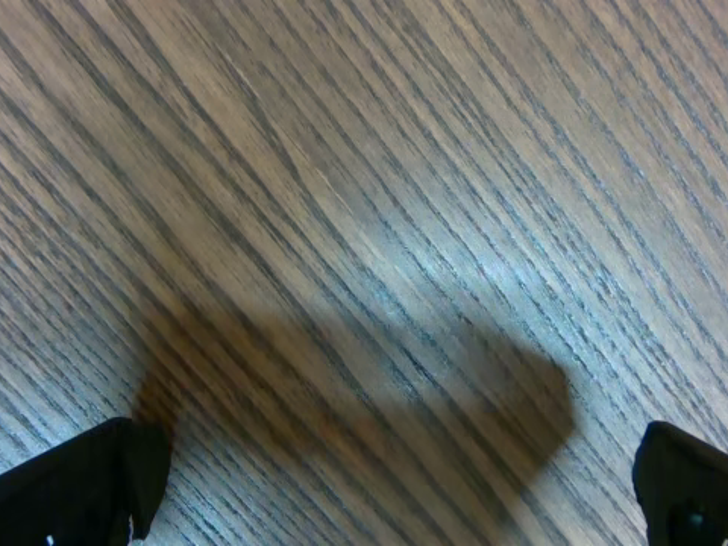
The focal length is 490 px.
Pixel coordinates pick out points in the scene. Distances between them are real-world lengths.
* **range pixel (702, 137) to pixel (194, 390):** 4.8 inches
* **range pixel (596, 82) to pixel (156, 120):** 3.6 inches
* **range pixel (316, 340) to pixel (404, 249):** 1.0 inches
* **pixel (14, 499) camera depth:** 2.5 inches
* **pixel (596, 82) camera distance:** 4.1 inches
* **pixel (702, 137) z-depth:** 4.3 inches
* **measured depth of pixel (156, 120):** 3.7 inches
